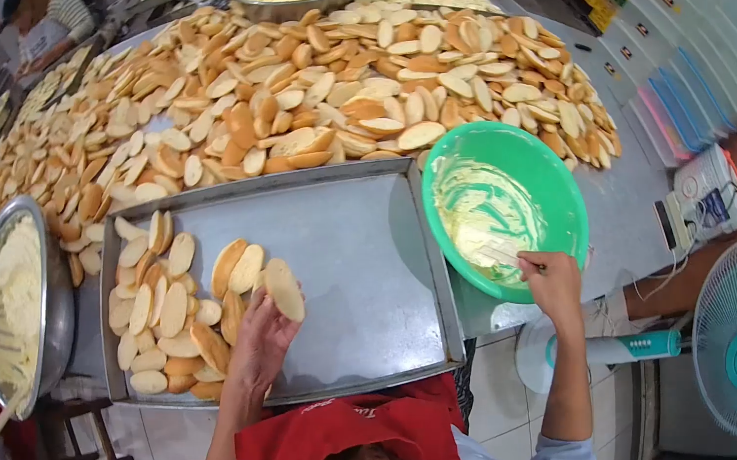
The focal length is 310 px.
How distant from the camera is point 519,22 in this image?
595 mm

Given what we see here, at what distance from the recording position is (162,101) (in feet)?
1.784

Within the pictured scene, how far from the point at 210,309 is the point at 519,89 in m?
0.759

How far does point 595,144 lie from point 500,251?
50.4 centimetres

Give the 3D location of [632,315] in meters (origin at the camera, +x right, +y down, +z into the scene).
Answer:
(1.395, 0.430, 1.101)

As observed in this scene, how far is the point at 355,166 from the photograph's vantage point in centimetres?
52.4

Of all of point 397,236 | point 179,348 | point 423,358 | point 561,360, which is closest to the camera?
point 561,360

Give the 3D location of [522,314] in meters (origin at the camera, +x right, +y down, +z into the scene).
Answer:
(0.283, 0.153, 0.493)

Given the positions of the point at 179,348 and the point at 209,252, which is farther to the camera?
the point at 209,252

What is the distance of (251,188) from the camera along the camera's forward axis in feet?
1.642

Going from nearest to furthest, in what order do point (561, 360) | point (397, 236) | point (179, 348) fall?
point (561, 360)
point (179, 348)
point (397, 236)

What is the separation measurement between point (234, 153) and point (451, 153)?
38.2cm

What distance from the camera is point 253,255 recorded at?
47.6cm

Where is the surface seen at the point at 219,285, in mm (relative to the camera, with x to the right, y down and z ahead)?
(-244, 88, 450)

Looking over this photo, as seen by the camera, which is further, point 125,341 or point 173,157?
point 173,157

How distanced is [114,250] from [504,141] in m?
0.784

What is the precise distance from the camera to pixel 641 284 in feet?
2.674

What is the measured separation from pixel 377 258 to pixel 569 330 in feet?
1.053

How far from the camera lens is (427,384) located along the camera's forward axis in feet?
1.477

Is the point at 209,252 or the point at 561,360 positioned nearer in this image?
the point at 561,360

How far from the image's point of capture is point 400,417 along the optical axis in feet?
0.845

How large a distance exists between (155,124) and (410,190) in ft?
2.000

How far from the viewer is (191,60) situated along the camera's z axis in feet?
1.920
